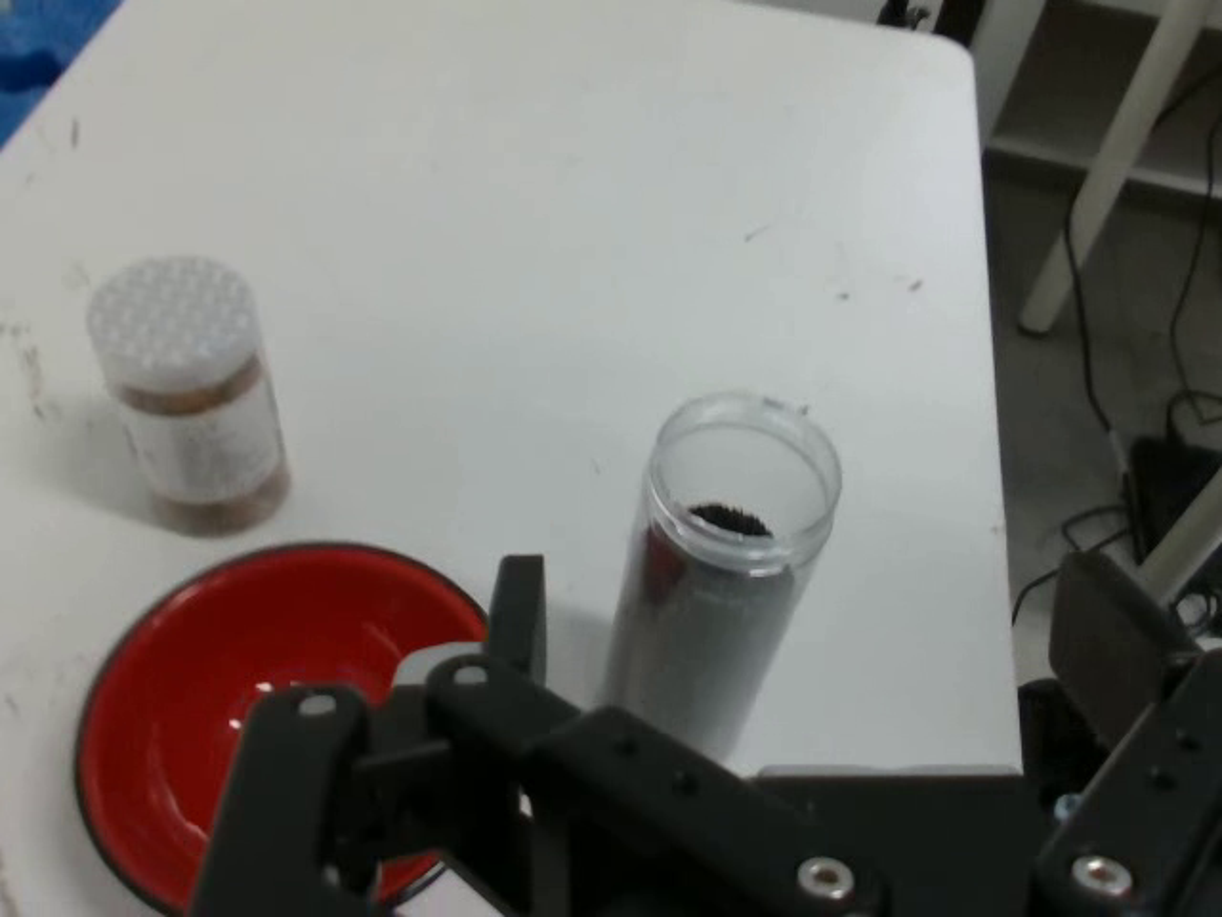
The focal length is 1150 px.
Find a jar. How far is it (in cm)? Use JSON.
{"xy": [172, 323], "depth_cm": 46.1}
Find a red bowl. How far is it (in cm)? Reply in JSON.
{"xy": [302, 612], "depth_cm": 47.7}
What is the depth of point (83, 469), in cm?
55.5
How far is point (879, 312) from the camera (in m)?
0.678
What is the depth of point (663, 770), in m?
0.111
